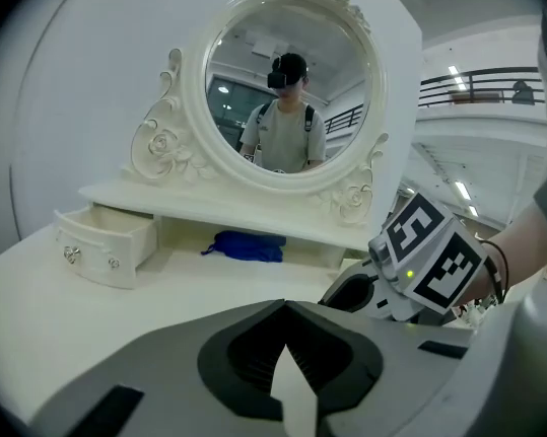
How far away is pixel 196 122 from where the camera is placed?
10.81 inches

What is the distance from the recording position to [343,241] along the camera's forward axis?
304 mm

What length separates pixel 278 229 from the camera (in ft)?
0.92

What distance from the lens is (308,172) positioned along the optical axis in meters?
0.36

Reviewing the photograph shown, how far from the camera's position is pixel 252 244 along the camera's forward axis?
329mm

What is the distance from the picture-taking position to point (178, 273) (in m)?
0.22

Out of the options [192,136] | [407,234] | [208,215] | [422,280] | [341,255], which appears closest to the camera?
[422,280]

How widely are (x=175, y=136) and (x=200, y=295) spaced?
0.31 m

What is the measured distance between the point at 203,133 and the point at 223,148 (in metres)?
0.05

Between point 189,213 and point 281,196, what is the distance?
0.21 m

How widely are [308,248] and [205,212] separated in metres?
0.28

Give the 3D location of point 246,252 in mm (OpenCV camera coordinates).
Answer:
(-58, 72, 316)

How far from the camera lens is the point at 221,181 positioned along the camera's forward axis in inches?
13.27

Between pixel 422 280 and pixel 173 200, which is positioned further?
pixel 173 200

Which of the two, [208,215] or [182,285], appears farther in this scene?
[208,215]

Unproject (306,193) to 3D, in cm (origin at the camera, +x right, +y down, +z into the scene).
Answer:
(8.4, -6.5, 37.8)

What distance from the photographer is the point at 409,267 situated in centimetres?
8.4

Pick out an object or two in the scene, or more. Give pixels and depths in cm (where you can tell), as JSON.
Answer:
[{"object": "blue pouch", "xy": [246, 246], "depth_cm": 32.2}, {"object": "oval mirror", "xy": [287, 73]}, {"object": "small drawer", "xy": [103, 248]}]
